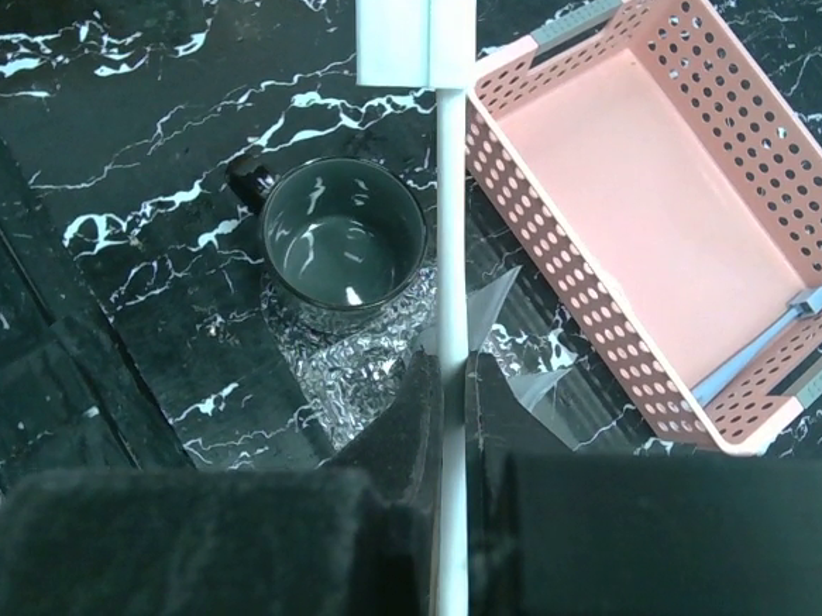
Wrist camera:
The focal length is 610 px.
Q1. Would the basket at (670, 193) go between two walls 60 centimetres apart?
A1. yes

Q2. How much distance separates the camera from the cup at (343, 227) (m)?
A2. approximately 0.422 metres

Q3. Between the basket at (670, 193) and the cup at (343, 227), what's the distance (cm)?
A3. approximately 26.2 centimetres

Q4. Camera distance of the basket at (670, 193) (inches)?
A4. approximately 19.4 inches

